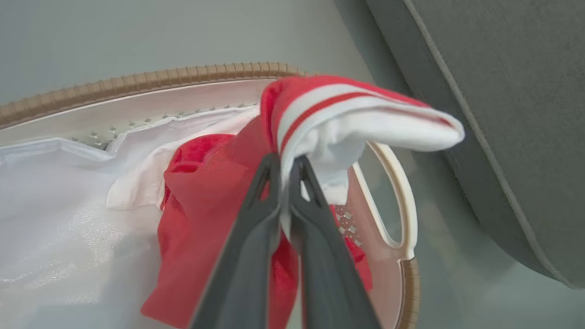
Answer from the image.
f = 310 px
Q1. What's the as-the-crow-flies distance from the basket at (126, 84) to the point at (65, 326) (cm)? No need to be exact.
A1. 18 centimetres

Q2. What's the as-the-crow-flies distance from the point at (48, 218) to the grey seat at (530, 87) (cm)? No need to be exact.
A2. 43 centimetres

Q3. What's the as-the-crow-flies distance from the point at (549, 218) to the point at (199, 46) (cm)? No need to be exact.
A3. 44 centimetres

Q4. What's the as-the-crow-flies distance from the point at (494, 219) to the point at (464, 271) (cm)? No need to be exact.
A4. 10 centimetres

Q5. The basket at (126, 84) is less than 23 centimetres from camera, true?
A5. yes

Q6. Check whether the distance from the camera to the point at (494, 219) exceeds 80 centimetres.
A6. no

